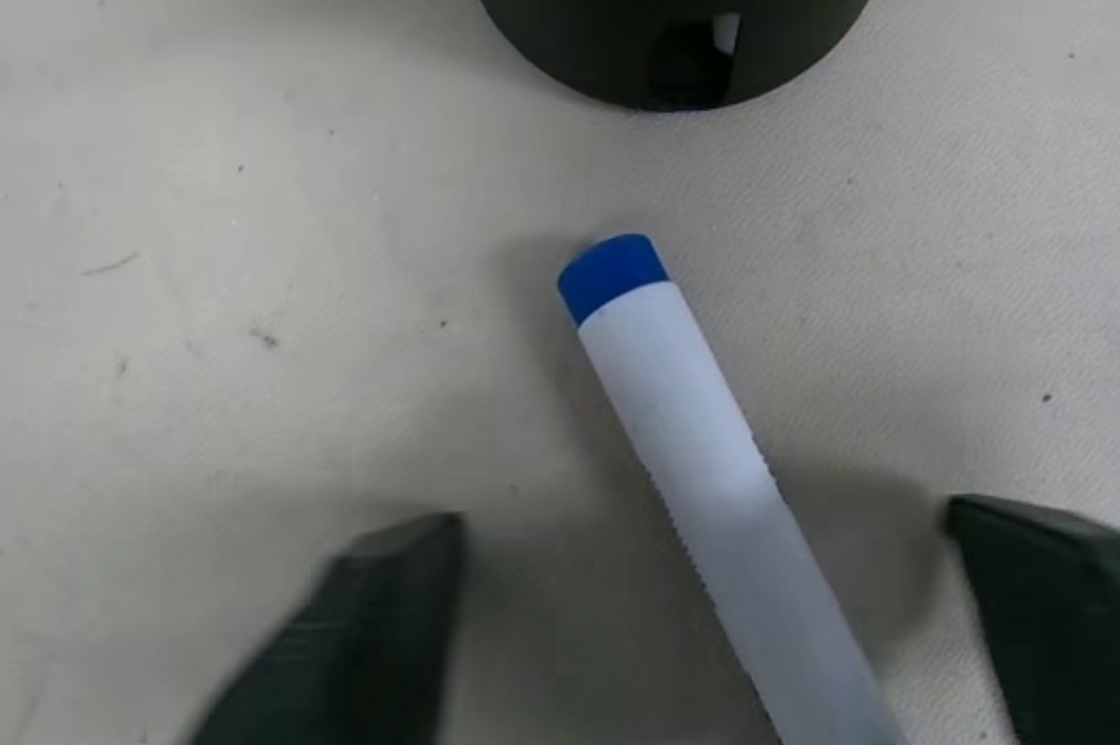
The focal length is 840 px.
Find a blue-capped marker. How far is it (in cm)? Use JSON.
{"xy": [654, 362], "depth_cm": 10.4}
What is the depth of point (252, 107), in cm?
12.2
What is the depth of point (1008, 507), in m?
0.095
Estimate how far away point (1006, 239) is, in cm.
11.8
